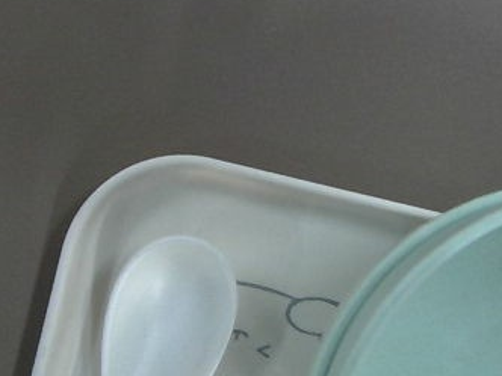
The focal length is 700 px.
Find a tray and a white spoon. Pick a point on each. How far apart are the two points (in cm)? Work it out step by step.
Tray: pixel (83, 275), depth ≈ 20.9 cm
White spoon: pixel (167, 354), depth ≈ 20.3 cm
Offset across the image ≈ 3.3 cm
Depth offset = 20.9 - 20.3 = 0.6 cm
Straight-line distance = sqrt(offset across the image^2 + depth offset^2) = sqrt(3.3^2 + 0.6^2) = 3.4 cm
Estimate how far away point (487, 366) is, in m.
0.195
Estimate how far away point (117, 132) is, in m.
0.213
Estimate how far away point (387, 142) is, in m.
0.223
